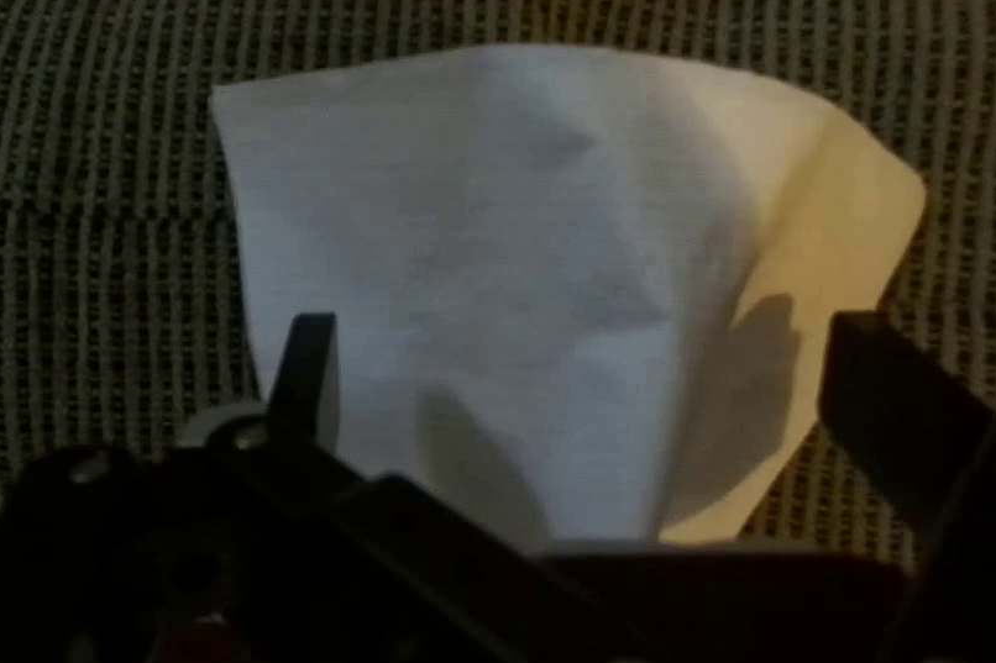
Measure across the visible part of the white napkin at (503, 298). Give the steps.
Actual span ≈ 12.8 cm
Opposite edges: (248, 312), (888, 278)
Span in pixels = sqrt((888 - 248)^2 + (312 - 278)^2) = 641 px
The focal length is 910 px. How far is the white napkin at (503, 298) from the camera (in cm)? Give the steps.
Depth = focal length * actual span / span in pixels = 910 * 12.8 / 641 = 18.2 cm
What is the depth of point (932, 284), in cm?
18.4
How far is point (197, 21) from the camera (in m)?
0.199
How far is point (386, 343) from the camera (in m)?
0.176
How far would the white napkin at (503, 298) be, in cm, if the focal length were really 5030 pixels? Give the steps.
Depth = focal length * actual span / span in pixels = 5030 * 12.8 / 641 = 100.4 cm
